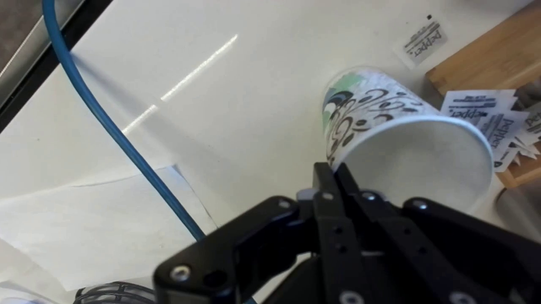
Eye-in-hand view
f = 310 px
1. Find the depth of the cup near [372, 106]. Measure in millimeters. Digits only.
166
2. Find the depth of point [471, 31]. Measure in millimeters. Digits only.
226
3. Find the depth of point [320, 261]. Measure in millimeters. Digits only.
86
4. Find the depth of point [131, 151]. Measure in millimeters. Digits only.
258
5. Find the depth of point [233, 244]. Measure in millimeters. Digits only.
97
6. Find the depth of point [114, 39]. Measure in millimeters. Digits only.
242
